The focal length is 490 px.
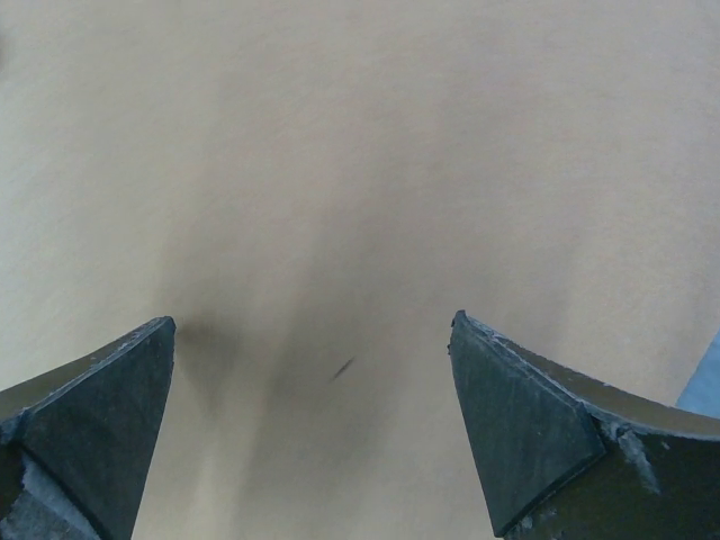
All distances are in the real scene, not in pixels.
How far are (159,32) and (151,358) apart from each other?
0.345 ft

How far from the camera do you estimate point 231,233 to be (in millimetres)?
160

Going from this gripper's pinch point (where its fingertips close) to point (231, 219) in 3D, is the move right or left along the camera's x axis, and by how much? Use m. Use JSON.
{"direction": "left", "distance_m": 0.028}

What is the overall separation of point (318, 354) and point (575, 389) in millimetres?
96

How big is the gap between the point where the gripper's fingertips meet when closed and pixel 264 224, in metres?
0.040

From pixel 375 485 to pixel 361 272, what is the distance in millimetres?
77

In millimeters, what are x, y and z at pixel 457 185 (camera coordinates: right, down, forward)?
(36, -32, 189)

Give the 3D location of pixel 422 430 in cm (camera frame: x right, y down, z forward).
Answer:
(2.2, 5.9, 18.0)

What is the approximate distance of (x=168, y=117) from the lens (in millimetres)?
154

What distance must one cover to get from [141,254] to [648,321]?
21.1 centimetres

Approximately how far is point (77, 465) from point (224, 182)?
10.0 centimetres

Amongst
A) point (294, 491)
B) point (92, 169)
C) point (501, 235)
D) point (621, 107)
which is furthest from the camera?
point (621, 107)

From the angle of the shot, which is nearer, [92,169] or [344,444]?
[92,169]

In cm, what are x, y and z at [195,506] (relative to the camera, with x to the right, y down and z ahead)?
(-5.4, 7.8, 15.5)

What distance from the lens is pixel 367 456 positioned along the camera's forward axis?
0.176 metres

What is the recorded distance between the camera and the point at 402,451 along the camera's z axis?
179 millimetres

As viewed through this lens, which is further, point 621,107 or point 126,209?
point 621,107

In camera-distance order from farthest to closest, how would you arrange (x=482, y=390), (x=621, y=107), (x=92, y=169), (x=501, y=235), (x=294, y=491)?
(x=621, y=107), (x=501, y=235), (x=294, y=491), (x=92, y=169), (x=482, y=390)

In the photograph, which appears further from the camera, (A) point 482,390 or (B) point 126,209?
(B) point 126,209

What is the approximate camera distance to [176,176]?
6.08 inches

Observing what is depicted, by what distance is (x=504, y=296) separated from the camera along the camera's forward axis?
7.56 inches

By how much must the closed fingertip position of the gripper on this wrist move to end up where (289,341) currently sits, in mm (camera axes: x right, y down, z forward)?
(-9, 7, 17)

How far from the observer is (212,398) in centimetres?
15.7

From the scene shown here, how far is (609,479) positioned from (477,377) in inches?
2.12

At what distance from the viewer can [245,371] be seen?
0.160 m

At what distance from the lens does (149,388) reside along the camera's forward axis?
0.120 metres

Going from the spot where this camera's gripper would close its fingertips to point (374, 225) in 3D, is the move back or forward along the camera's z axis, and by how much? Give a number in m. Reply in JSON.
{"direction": "forward", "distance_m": 0.028}
